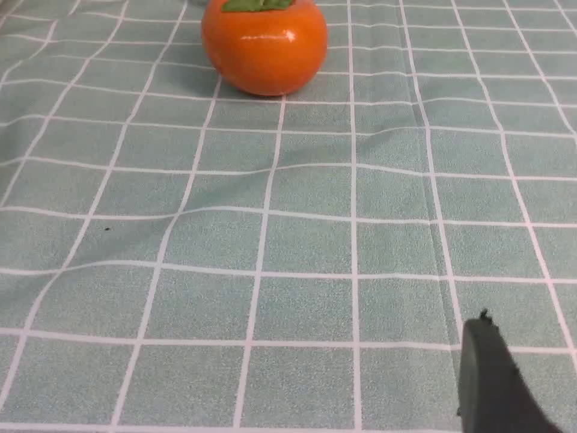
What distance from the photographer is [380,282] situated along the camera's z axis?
26.6 cm

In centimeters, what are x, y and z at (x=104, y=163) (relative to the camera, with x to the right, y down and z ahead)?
(-11.0, -3.1, 33.8)

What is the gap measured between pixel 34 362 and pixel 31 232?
3.27 inches

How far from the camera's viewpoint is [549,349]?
9.27 inches

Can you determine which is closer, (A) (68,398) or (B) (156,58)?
(A) (68,398)

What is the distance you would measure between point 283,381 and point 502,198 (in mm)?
166

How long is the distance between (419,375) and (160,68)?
0.299m

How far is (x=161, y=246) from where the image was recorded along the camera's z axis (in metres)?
0.286

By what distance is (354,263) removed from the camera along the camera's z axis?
276 mm

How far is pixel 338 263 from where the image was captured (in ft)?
0.907

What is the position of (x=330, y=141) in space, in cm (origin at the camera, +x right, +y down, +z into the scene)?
(2.7, -4.8, 34.9)

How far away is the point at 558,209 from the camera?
0.298 meters

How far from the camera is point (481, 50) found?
429mm

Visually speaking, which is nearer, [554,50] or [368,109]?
[368,109]

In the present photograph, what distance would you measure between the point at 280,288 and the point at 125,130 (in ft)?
0.539

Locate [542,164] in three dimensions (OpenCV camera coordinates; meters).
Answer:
(0.156, -0.032, 0.326)

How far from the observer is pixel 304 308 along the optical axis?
257 mm

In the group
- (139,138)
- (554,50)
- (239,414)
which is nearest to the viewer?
(239,414)

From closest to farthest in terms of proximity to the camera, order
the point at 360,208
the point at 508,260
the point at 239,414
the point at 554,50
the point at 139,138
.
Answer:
the point at 239,414 < the point at 508,260 < the point at 360,208 < the point at 139,138 < the point at 554,50

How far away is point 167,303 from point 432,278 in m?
0.129

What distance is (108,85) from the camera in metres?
0.398

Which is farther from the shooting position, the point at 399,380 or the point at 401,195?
the point at 401,195

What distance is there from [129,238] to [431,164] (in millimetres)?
179
